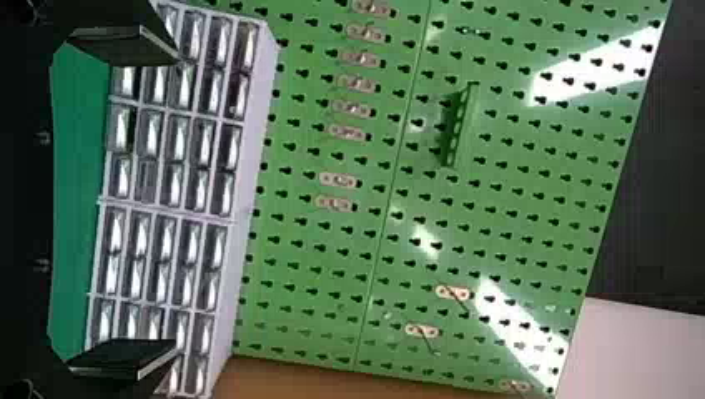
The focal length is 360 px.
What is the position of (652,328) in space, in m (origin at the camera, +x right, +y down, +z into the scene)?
(0.975, 0.411, 1.160)

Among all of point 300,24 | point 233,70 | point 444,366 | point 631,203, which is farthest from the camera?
point 631,203

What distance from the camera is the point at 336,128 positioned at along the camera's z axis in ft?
2.378

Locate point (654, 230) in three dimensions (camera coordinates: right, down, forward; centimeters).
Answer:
(146.8, 13.4, 173.6)

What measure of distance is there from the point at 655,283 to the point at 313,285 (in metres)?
1.902

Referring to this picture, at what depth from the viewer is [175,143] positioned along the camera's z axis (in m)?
0.531

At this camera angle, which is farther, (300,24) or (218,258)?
(300,24)

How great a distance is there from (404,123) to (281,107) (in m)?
0.250

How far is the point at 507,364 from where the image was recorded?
816 mm

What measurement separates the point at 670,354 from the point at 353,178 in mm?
1265

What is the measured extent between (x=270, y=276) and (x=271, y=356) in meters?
0.181

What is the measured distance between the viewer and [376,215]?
75.8cm

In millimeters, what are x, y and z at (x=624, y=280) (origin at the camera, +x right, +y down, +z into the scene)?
(1348, 386, 1772)

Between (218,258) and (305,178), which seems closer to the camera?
(218,258)

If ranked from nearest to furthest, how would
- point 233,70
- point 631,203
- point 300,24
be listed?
1. point 233,70
2. point 300,24
3. point 631,203

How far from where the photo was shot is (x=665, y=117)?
166.0cm

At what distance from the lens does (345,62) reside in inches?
27.96

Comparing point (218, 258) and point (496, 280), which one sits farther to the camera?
point (496, 280)

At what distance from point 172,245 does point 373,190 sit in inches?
15.19

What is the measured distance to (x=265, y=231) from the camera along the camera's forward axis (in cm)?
74.9

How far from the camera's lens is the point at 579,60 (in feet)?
2.405

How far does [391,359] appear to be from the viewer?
0.798 meters

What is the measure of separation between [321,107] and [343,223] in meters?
0.241
